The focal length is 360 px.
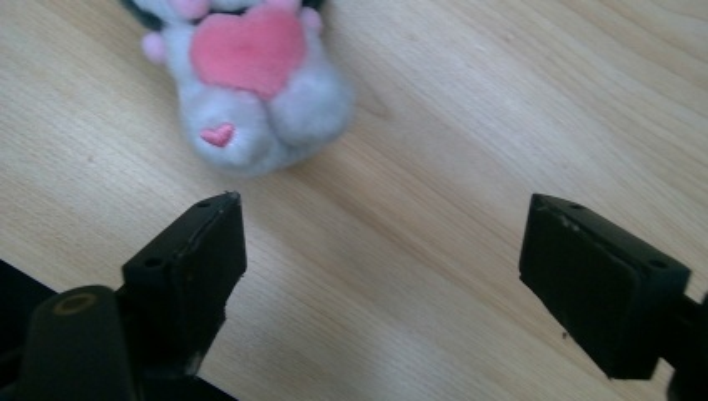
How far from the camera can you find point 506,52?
0.153 m

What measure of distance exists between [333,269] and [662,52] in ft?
0.564

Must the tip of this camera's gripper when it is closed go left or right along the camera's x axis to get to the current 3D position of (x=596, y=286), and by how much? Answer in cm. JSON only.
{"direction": "right", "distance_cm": 3.9}

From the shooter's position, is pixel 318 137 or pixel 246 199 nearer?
pixel 318 137

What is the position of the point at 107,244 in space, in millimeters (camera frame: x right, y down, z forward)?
(-99, 18, 145)

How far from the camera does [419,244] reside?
0.511 feet

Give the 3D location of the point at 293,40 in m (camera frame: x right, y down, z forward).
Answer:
(-0.016, -0.043, 0.098)

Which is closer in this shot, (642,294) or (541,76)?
(642,294)

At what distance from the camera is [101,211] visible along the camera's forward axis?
14.4cm

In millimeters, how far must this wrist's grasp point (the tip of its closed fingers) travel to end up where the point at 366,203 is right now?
41

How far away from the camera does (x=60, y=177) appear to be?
0.142m

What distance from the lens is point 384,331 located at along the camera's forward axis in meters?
0.157

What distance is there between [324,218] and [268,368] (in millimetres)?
69

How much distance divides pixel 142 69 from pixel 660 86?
0.219 m

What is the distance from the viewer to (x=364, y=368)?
0.158 m

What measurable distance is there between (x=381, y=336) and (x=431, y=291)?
0.029m

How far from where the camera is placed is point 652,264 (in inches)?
2.45

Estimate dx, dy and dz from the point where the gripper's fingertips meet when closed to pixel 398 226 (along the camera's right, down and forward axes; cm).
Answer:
(1.0, 0.5, 4.2)

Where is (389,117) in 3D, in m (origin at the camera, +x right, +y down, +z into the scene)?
(0.015, -0.034, 0.151)

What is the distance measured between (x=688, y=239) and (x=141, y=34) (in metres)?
0.253

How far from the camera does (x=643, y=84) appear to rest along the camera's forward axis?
6.25 inches

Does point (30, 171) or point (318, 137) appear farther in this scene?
point (30, 171)

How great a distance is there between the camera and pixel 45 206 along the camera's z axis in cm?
14.2

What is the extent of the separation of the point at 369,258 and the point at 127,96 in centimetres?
11.7

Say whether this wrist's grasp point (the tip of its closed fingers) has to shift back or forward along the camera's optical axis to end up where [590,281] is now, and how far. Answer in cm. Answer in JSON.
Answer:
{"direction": "back", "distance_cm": 4.0}

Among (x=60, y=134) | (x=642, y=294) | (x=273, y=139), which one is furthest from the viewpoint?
(x=60, y=134)

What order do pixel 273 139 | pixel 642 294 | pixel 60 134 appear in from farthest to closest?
pixel 60 134 → pixel 273 139 → pixel 642 294
